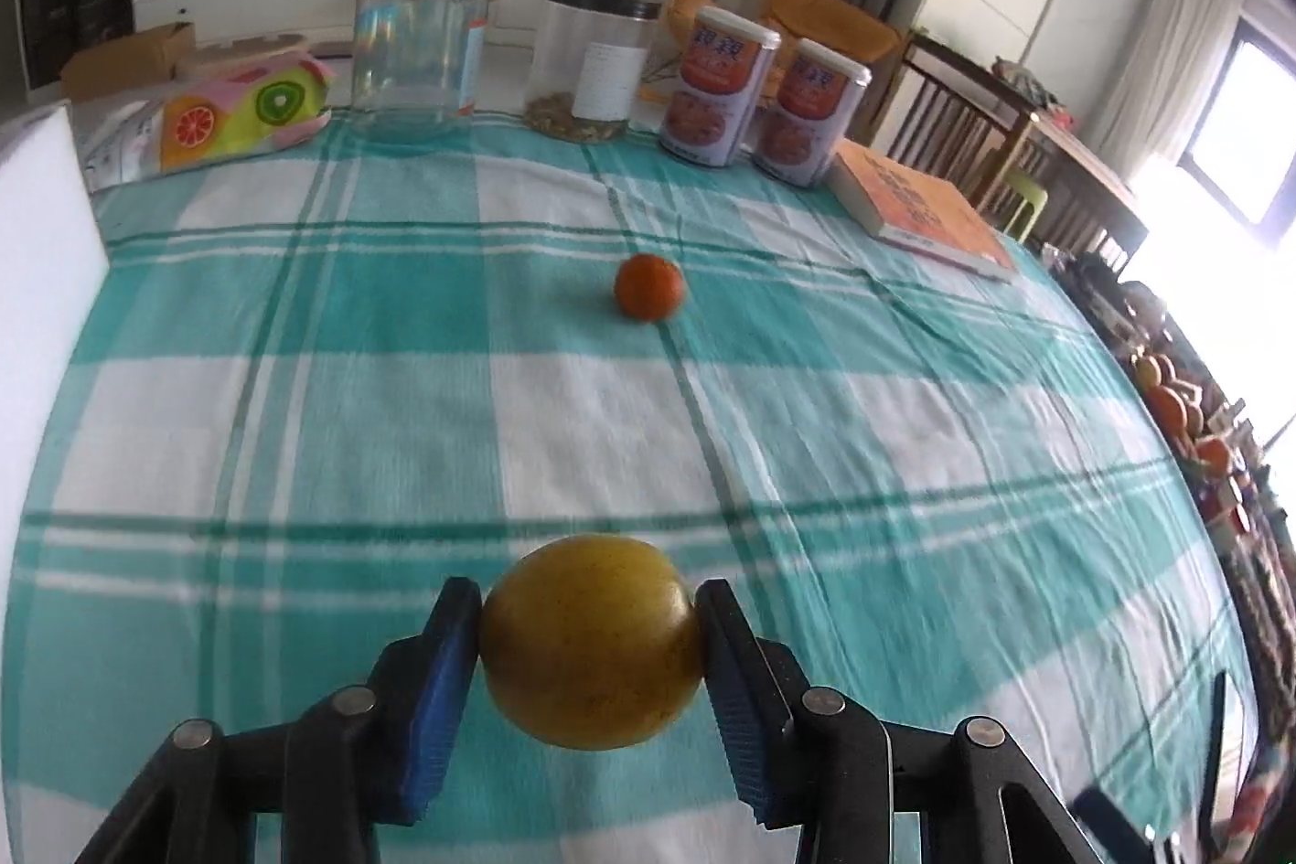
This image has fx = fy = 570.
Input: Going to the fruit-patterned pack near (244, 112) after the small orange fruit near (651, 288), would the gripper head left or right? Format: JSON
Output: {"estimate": "left"}
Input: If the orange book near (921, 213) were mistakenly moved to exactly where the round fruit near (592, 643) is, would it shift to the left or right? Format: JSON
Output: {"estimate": "left"}
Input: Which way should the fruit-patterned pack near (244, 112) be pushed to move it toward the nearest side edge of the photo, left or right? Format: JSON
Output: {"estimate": "left"}
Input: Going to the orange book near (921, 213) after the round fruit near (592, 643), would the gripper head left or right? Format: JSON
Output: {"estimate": "right"}
